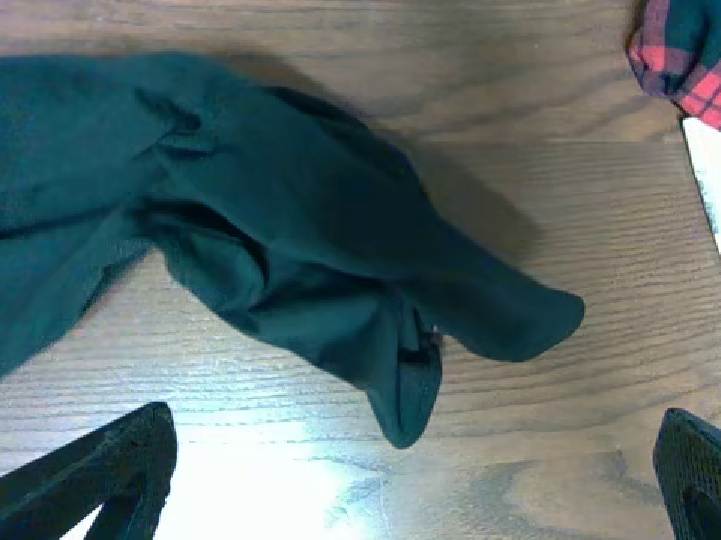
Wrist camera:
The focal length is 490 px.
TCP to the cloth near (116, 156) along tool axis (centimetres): 16.0
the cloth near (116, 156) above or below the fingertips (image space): above
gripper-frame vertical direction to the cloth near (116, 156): up
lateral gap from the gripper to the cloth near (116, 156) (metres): left: 0.144
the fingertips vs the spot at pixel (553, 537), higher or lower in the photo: higher
